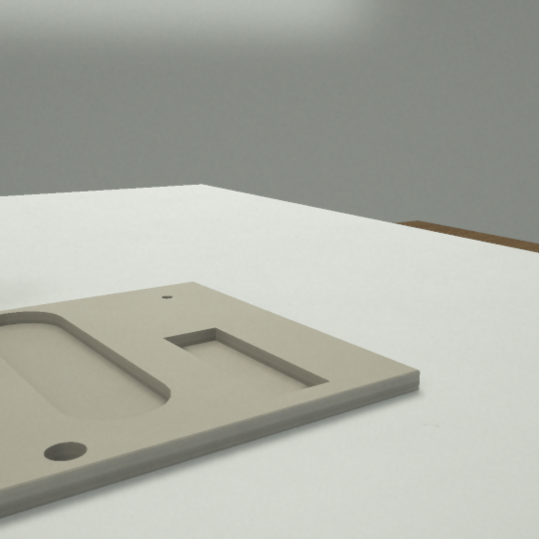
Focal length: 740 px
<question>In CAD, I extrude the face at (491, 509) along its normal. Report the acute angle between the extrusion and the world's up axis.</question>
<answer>Approximately 0°.</answer>
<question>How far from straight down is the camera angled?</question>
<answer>Approximately 77°.</answer>
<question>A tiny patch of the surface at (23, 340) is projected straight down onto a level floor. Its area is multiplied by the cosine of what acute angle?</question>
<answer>Approximately 0°.</answer>
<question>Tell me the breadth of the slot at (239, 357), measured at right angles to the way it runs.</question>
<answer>Approximately 2.8 cm.</answer>
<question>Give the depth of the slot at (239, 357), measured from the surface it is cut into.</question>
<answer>Approximately 0.6 cm.</answer>
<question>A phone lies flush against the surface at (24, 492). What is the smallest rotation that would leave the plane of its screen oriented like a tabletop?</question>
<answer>Approximately 90°.</answer>
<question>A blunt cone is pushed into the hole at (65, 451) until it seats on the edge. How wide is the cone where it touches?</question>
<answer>Approximately 1.3 cm.</answer>
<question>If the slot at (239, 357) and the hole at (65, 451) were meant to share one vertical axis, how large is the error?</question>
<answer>Approximately 9.8 cm.</answer>
